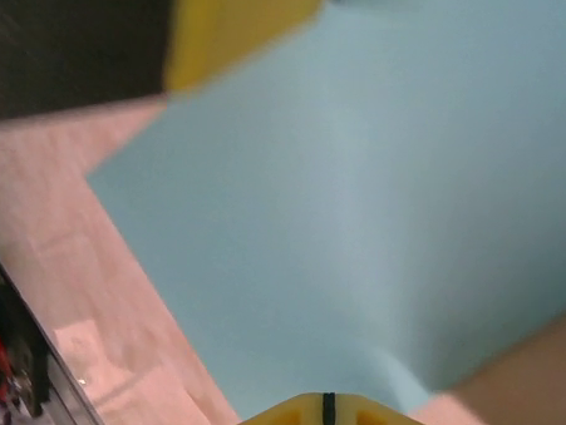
Looking from the camera, how much further away is pixel [261, 93] than the paper seen at [428, 178], in millimetres? Return JSON.
Answer: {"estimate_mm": 34}
How far from the camera would you say pixel [362, 78] is, in millimetres? Return JSON.
Answer: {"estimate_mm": 103}
i need the depth for pixel [244, 119]
[millimetres] Return JSON.
Answer: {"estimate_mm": 135}
Is it pixel [225, 33] or pixel [139, 112] that's farther from the camera? Return JSON.
Answer: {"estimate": "pixel [139, 112]"}
Does pixel [101, 396] fall at a range of less than 560 mm from the camera? Return JSON.
Answer: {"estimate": true}
How far off is pixel [486, 257] from whoever took this picture, in millimetres? Return JSON.
Answer: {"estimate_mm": 87}
